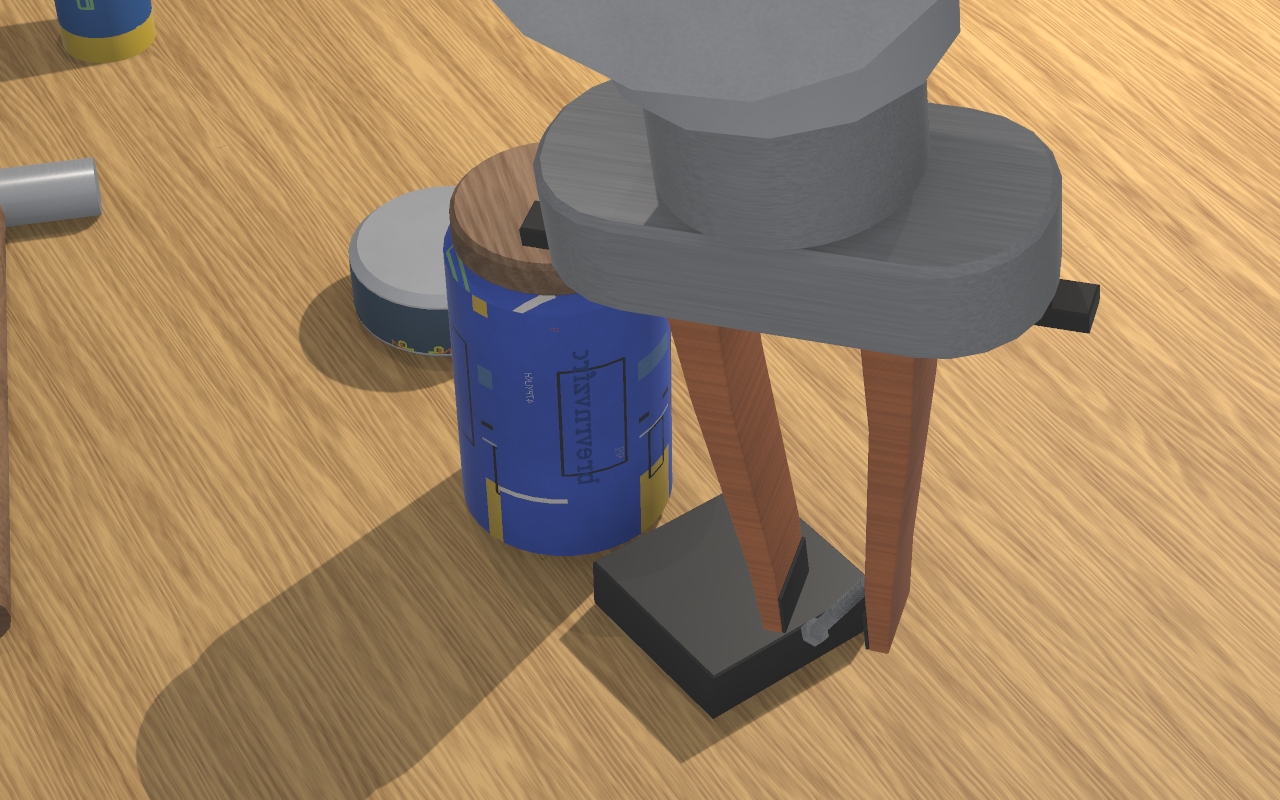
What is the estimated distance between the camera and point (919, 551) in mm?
1024

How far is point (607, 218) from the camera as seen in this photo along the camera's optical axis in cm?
54.6

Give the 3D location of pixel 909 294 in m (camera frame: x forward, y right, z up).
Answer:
(0.529, 0.056, 0.022)

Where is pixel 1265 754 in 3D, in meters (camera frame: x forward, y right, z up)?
(0.943, 0.230, -0.131)

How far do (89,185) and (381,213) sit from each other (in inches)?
5.72

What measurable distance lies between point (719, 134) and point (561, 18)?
0.061 meters

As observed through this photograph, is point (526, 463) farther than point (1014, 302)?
Yes

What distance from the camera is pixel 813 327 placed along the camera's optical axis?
0.546 meters

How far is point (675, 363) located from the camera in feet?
3.649

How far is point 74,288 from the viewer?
3.795 feet

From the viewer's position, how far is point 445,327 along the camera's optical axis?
1.101m

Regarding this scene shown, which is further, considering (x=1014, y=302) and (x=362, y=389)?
(x=362, y=389)

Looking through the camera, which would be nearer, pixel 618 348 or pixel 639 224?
pixel 639 224

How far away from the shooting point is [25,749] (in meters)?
0.954

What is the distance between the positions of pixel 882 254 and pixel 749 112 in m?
0.053

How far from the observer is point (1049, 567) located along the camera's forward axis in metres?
1.017

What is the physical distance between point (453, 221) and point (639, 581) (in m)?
0.156
